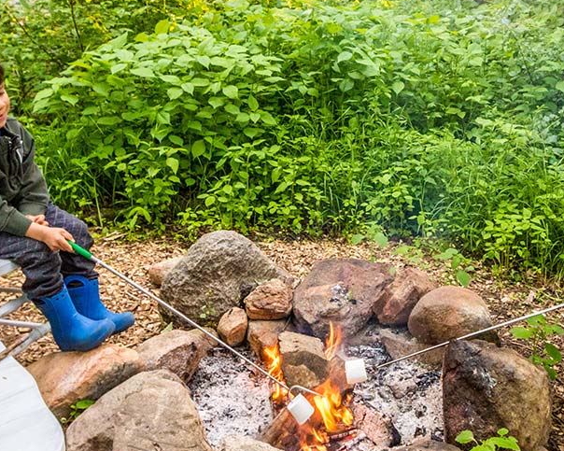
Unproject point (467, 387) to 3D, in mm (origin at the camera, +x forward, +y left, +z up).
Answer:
(1950, -675, -583)

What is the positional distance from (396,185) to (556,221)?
96 cm

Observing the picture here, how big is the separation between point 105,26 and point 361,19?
6.92ft

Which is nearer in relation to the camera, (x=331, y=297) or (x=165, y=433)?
(x=165, y=433)

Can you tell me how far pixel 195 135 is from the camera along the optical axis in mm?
3797

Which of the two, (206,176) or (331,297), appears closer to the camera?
(331,297)

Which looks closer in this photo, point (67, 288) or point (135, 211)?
point (67, 288)

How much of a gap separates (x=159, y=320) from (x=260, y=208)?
3.09 feet

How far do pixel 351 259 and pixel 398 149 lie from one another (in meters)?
1.05

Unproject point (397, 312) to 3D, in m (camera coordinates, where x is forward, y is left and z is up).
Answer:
(2.56, -0.55, -0.41)

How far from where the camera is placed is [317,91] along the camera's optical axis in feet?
12.5

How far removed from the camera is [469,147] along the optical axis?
11.2 ft

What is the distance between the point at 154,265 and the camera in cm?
316

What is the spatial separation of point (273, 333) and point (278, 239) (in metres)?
0.97

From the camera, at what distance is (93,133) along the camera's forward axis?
3943mm

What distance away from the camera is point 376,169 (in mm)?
3533

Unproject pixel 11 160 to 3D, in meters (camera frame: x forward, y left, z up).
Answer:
(2.39, 1.10, 0.28)

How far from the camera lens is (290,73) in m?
4.00

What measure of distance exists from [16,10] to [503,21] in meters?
4.27

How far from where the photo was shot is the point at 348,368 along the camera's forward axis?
2262 mm

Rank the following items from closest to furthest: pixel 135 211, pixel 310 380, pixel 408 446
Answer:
1. pixel 408 446
2. pixel 310 380
3. pixel 135 211

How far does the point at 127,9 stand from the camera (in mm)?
4612

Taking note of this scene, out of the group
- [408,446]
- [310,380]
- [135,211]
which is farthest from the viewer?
[135,211]
